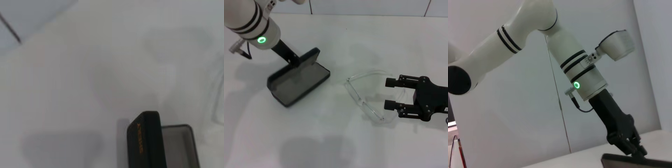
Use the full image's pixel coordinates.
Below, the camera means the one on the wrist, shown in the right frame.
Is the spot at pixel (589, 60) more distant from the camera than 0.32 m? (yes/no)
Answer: Yes
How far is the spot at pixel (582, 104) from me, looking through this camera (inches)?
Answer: 32.6 in
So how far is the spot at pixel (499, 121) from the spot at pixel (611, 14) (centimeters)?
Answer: 58.8 cm
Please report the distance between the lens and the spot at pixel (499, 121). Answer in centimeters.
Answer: 79.4 cm
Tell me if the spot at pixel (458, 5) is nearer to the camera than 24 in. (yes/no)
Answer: No
